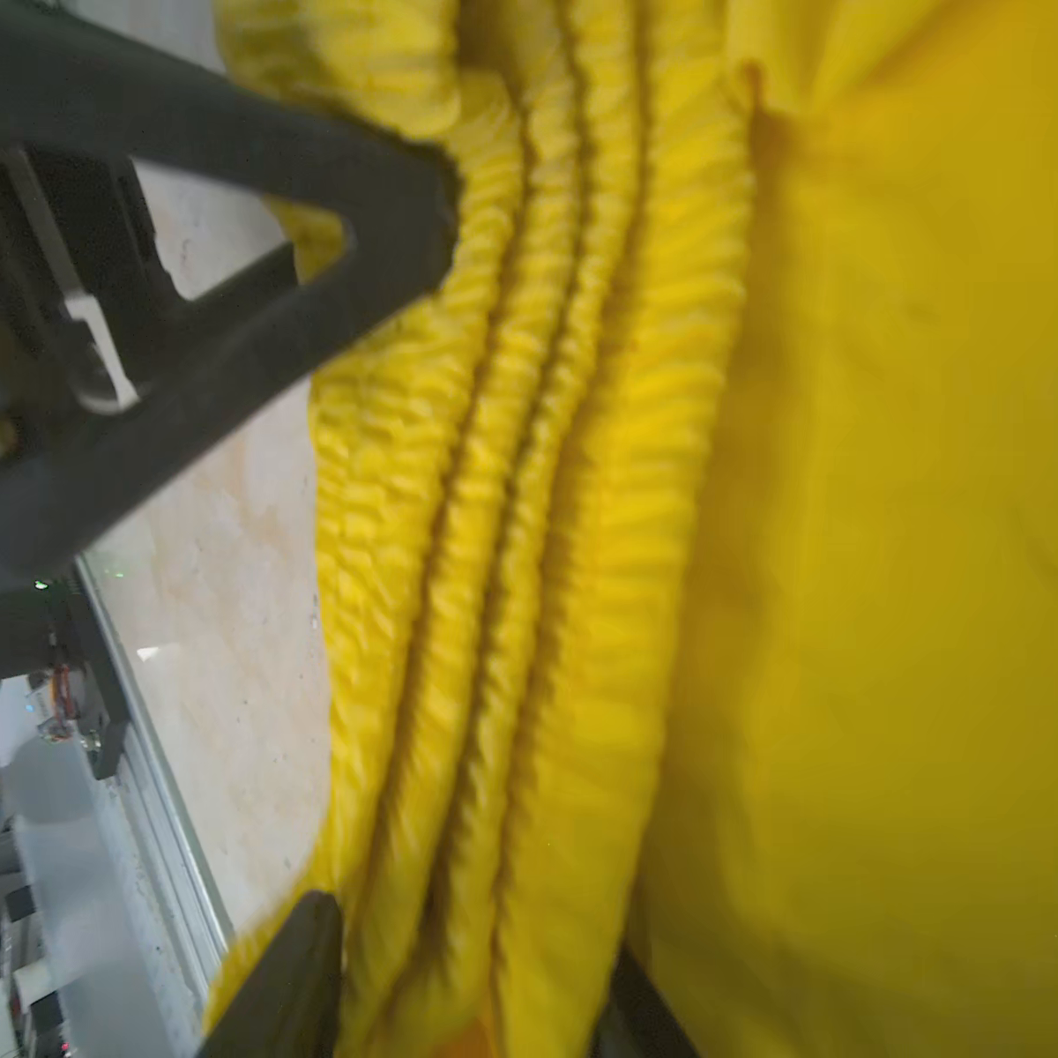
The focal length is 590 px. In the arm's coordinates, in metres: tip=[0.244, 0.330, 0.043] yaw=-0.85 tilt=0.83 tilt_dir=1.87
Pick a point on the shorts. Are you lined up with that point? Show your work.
Shorts: pixel (988, 550)
Going straight down, the gripper lands at: (483, 894)
Error right in the picture ≈ 0.053 m
Error up in the picture ≈ 0.054 m
Picture right, in the arm's axes = (cos(yaw), sin(yaw)) = (cos(-0.85), sin(-0.85)) = (0.660, -0.751)
Picture up, in the arm's axes = (-sin(yaw), cos(yaw)) = (0.751, 0.660)
Move = error right · picture right + error up · picture up = 0.053 · (0.660, -0.751) + 0.054 · (0.751, 0.660) = (0.076, -0.004) m
New position = tip + move = (0.244, 0.330) + (0.076, -0.004) = (0.320, 0.326) m
Distance to move = √(0.076² + (-0.004)²) = 0.076 m
Lined up (within 0.02 m)? 0.076 ≥ 0.02, so no
